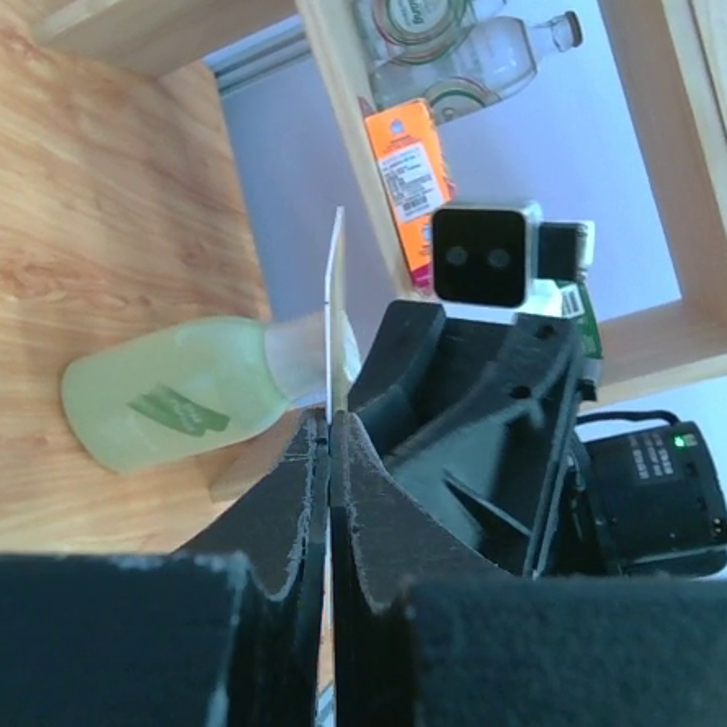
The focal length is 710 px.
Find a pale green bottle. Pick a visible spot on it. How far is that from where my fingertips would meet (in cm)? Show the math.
Where the fingertips would meet: at (327, 425), depth: about 14.9 cm
Pale green bottle: at (180, 392), depth: about 41.7 cm
Forward = object depth - fingertip depth = 41.7 - 14.9 = 26.8 cm
Right of the fingertips: about -8.9 cm
Down from the fingertips: about 1.3 cm
Distance = sqrt(forward^2 + right^2 + down^2) = sqrt(26.8^2 + (-8.9)^2 + 1.3^2) = 28.3 cm
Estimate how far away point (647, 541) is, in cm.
29.0
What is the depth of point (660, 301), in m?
0.74
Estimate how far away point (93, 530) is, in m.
0.44
